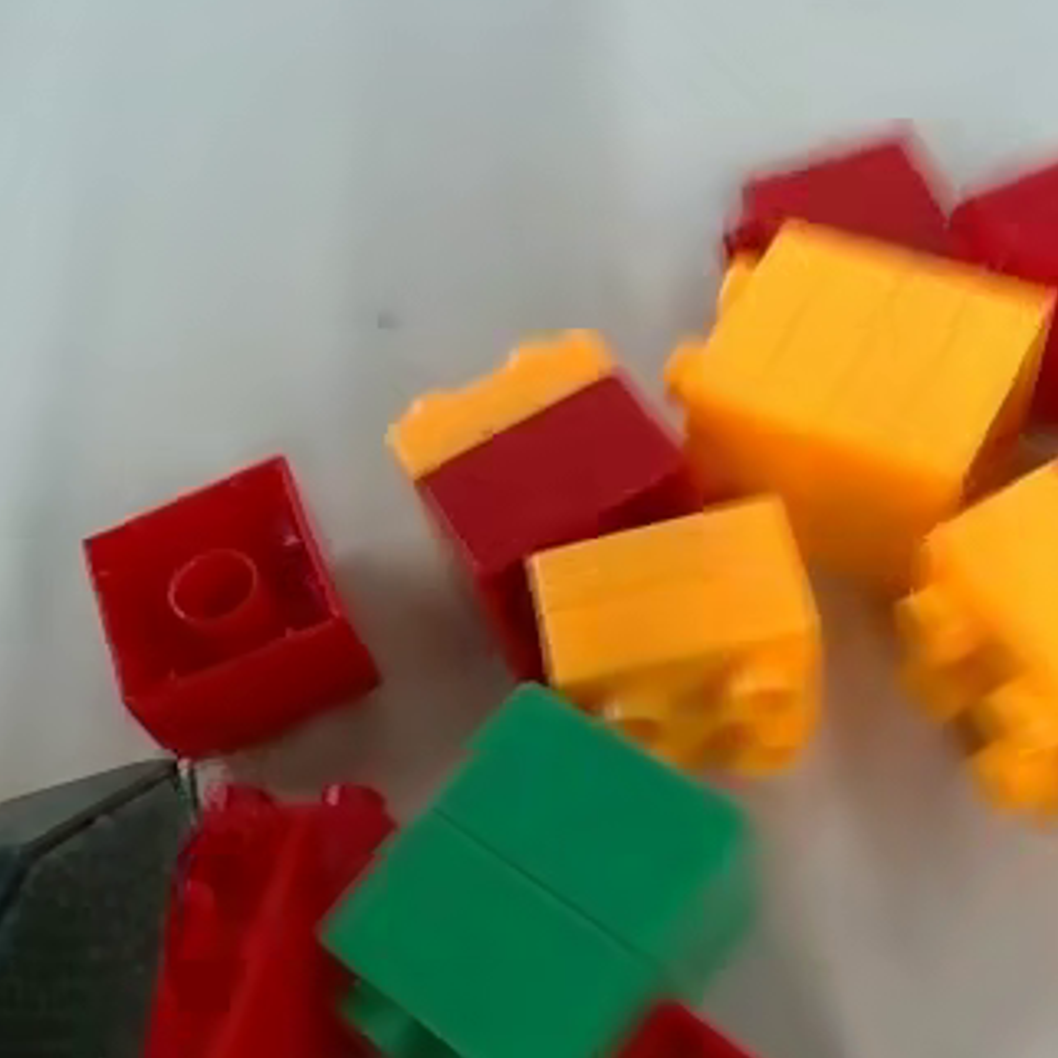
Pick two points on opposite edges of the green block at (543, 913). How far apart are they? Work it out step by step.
True size ~ 3.1 cm
Edge pixels: (418, 814), (652, 1000)
Apparent size = sqrt((652 - 418)**2 + (1000 - 814)**2) = 299 px
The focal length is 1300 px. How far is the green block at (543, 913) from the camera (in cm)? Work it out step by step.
Distance = focal length * true size / apparent size = 1300 * 3.1 / 299 = 13.5 cm
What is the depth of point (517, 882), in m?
0.130
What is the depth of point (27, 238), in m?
0.221
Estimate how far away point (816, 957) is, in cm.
14.8
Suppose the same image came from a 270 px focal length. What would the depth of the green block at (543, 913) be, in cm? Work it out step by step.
Distance = focal length * true size / apparent size = 270 * 3.1 / 299 = 2.8 cm
